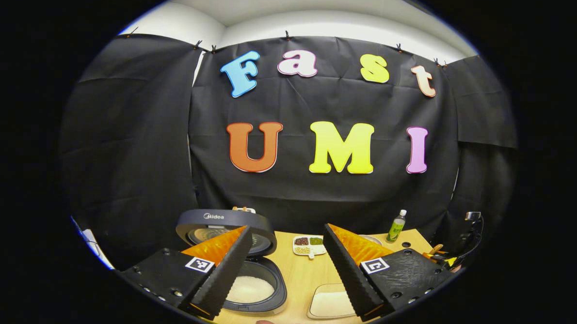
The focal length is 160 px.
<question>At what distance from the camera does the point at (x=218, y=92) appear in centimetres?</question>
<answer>77.7 centimeters.</answer>
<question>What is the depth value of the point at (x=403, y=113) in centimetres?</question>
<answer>61.5 centimeters.</answer>
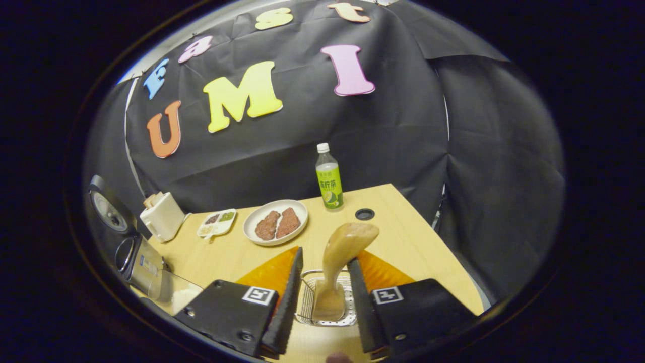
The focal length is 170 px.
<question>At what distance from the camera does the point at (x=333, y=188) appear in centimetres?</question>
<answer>42.6 centimeters.</answer>
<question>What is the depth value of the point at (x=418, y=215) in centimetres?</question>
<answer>35.6 centimeters.</answer>
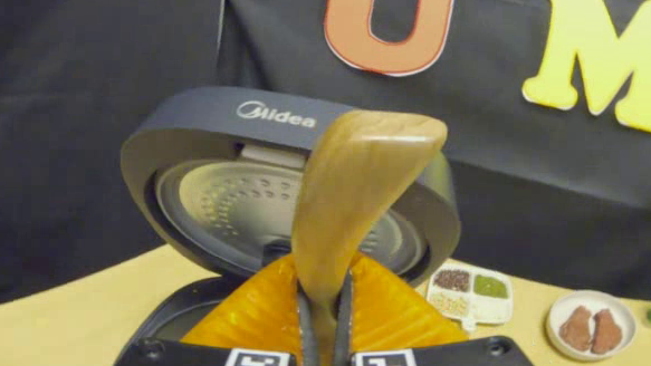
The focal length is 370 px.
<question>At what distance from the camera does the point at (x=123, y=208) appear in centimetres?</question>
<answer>95.2 centimeters.</answer>
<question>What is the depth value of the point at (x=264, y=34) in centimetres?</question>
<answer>70.6 centimeters.</answer>
